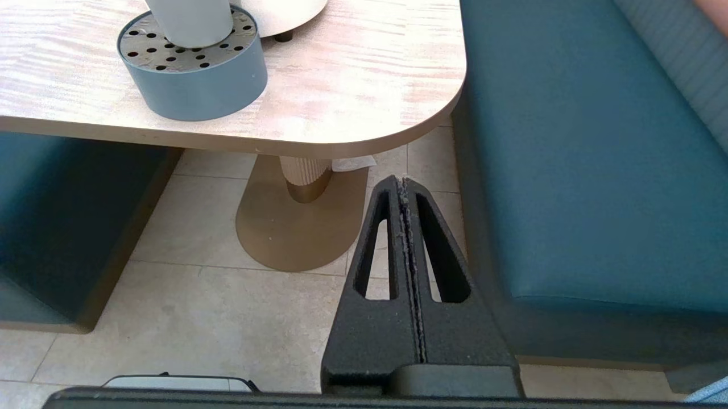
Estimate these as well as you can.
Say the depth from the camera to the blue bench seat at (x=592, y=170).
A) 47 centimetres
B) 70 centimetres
B)

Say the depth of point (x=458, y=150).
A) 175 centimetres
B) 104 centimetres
B)

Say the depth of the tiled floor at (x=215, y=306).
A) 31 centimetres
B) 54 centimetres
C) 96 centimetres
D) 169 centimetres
C)

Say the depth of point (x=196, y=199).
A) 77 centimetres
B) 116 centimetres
B)

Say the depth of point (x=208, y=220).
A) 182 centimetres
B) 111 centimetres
B)

